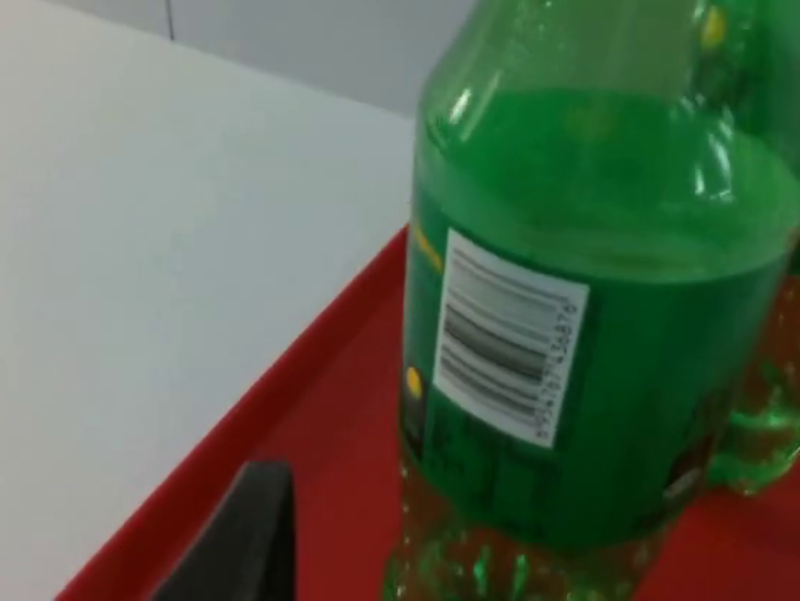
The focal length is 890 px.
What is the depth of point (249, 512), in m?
0.097
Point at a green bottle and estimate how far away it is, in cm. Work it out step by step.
Location: (583, 384)
Endpoints: (408, 237), (786, 265)
Apparent size = sqrt((786 - 408)**2 + (265 - 237)**2) = 379 px
True size ~ 5.8 cm
Distance from the camera = focal length * true size / apparent size = 890 * 5.8 / 379 = 13.6 cm
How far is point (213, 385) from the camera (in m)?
0.324
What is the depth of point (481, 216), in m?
0.132
